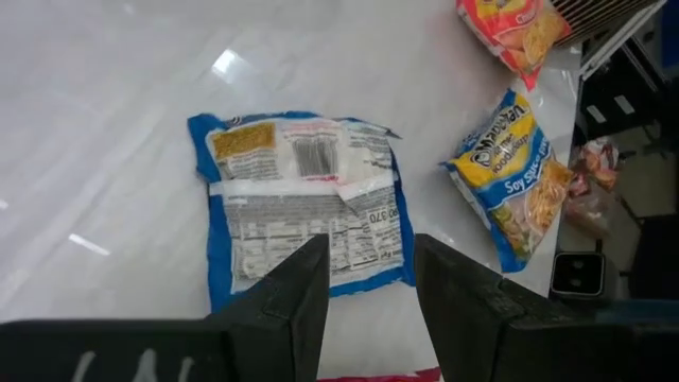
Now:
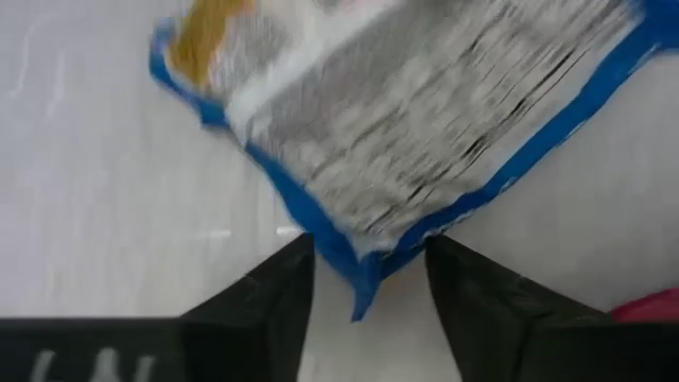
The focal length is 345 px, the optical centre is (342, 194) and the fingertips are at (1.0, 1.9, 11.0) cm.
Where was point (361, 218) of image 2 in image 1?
[251, 271]
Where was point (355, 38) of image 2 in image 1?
[303, 195]
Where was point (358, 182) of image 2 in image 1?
[263, 256]
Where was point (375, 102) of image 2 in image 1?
[291, 226]
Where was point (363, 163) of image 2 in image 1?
[269, 248]
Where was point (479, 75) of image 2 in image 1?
[338, 245]
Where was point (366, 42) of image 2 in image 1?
[306, 200]
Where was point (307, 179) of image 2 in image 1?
[239, 237]
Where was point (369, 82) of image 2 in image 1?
[296, 216]
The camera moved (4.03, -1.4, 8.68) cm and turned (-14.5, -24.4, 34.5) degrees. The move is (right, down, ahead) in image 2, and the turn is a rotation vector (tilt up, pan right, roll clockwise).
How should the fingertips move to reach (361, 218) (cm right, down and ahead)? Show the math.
Match in image 1: (251, 271)
Lens distortion: small
With the camera's turn undone = (251, 271) rotated by (14.5, 24.4, -34.5) degrees = (425, 180)
Parallax in x = 425 - 361 = 64 px
Pixels from centre = 425 - 342 = 83 px
Depth = (focal length * move right - pixels from centre * move ahead) / parallax = (345 * 4.03 - 83 * 8.68) / 64 = (1390.35 - 720.44) / 64 = 669.91 / 64 = 10.5 cm
Right of the camera = (x - centre x) * depth / focal length = (361 - 342) * 10.5 / 345 = 0.6 cm
Down from the camera = (y - centre y) * depth / focal length = (218 - 194) * 10.5 / 345 = 0.7 cm
From the fingertips = (right, down, depth) - fingertips = (0.6, 0.7, 10.5) - (1.0, 1.9, 11.0) = (-0.4, -1.2, -0.5) cm
Would closing now pinch that exact spot? maybe
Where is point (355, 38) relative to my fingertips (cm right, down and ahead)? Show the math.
Match in image 1: (303, 195)
Lens distortion: small
With the camera's turn undone = (303, 195) rotated by (14.5, 24.4, -34.5) degrees = (427, 86)
Parallax in x = 427 - 355 = 72 px
Pixels from centre = 427 - 342 = 85 px
Depth = (focal length * move right - pixels from centre * move ahead) / parallax = (345 * 4.03 - 85 * 8.68) / 72 = (1390.35 - 737.8) / 72 = 652.55 / 72 = 9.1 cm
Right of the camera = (x - centre x) * depth / focal length = (355 - 342) * 9.1 / 345 = 0.3 cm
Down from the camera = (y - centre y) * depth / focal length = (38 - 194) * 9.1 / 345 = -4.1 cm
From the fingertips = (right, down, depth) - fingertips = (0.3, -4.1, 9.1) - (1.0, 1.9, 11.0) = (-0.7, -6.0, -1.9) cm
Would closing now pinch that exact spot? no
